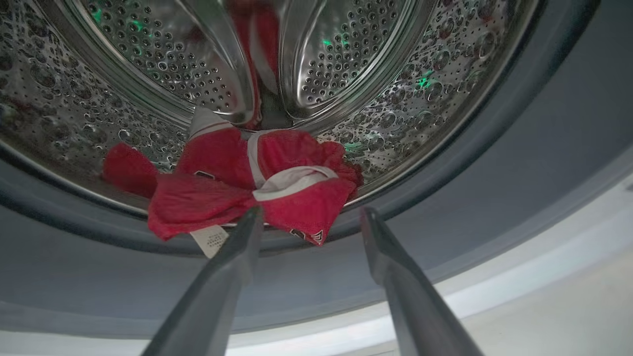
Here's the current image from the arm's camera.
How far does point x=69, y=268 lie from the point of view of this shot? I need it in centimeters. 11.7
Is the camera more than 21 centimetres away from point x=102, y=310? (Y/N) N.
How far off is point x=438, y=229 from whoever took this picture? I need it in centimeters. 13.3
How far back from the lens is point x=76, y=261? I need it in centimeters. 12.1
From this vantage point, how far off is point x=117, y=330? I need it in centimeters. 11.8
